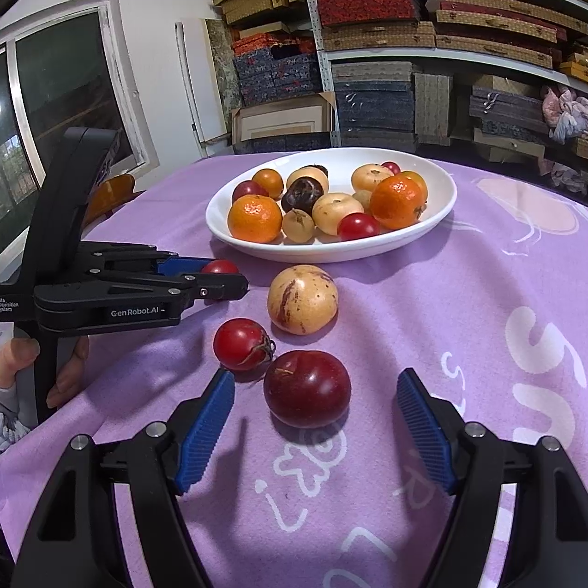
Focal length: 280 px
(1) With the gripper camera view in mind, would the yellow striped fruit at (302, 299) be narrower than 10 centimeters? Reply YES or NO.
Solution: YES
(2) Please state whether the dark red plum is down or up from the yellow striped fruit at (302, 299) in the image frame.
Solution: Down
